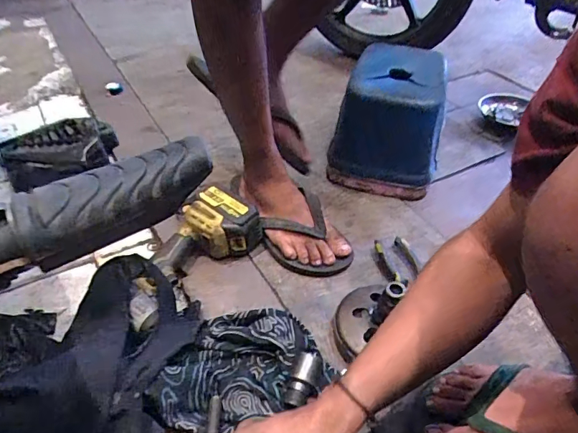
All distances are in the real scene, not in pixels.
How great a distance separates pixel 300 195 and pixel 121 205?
550 millimetres

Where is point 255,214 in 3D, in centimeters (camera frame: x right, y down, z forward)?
(-4.9, -0.3, 66.5)

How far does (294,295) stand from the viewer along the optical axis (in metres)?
0.650

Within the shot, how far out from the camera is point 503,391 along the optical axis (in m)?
0.493

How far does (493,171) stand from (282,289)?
1.700 feet

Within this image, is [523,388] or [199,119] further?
[199,119]

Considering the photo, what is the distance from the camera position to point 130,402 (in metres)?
0.442

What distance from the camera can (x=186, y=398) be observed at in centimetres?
51.8

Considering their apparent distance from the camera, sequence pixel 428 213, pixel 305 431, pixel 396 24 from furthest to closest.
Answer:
pixel 396 24
pixel 428 213
pixel 305 431

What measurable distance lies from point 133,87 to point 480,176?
31.61 inches

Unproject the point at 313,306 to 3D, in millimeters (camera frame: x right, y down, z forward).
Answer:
(34, 128, 641)

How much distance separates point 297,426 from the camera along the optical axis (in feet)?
1.270

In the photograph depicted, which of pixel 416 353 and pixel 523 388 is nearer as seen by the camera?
pixel 416 353

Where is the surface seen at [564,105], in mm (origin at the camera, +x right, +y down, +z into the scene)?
(178, -72, 291)

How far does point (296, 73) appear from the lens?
1.231m

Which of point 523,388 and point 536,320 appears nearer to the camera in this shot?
point 523,388

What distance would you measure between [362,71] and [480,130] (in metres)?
0.371

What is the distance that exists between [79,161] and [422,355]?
674 mm

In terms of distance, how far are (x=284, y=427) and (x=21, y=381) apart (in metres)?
0.266

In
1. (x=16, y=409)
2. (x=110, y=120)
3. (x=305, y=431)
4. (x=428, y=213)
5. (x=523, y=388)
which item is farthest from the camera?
(x=110, y=120)

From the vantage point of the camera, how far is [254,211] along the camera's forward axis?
66.2 centimetres

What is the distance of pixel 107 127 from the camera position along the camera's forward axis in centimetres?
92.9

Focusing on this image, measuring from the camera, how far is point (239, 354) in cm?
56.2
